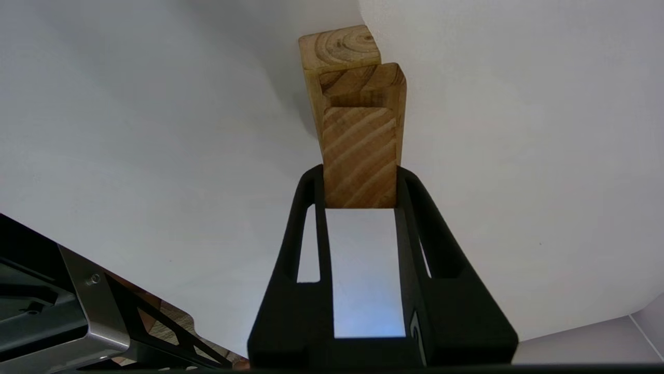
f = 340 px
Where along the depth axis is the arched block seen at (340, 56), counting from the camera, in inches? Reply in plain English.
The z-distance from the camera to the arched block seen at (340, 56) is 4.8 inches.
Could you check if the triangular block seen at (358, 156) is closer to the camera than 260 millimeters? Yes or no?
yes
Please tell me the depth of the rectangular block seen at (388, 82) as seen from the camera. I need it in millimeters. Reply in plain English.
In this image, the depth of the rectangular block seen at (388, 82) is roughly 111 millimeters.
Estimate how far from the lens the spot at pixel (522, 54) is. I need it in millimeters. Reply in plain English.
Seen from the camera, the spot at pixel (522, 54) lies at a depth of 164 millimeters.
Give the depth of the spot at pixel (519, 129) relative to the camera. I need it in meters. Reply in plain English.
From the viewpoint of this photo, the spot at pixel (519, 129) is 0.202 meters away.
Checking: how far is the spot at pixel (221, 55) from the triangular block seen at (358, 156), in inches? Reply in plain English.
Between the spot at pixel (221, 55) and the triangular block seen at (358, 156), the distance is 3.2 inches.
